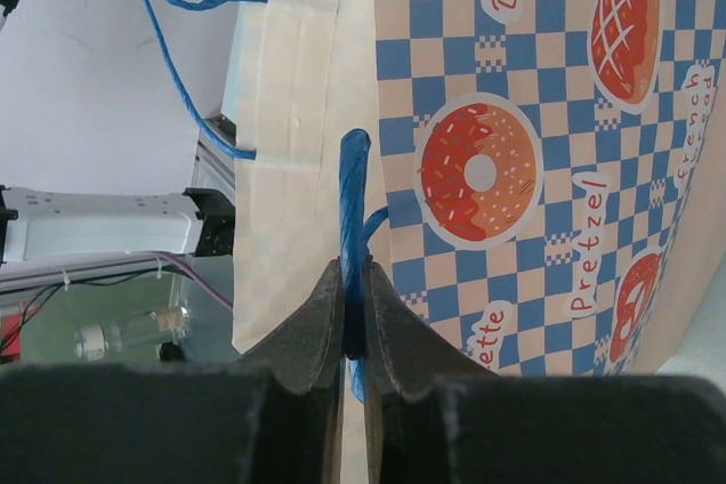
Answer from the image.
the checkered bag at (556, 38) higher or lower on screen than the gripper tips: higher
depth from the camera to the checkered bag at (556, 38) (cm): 19
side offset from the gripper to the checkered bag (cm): right 8
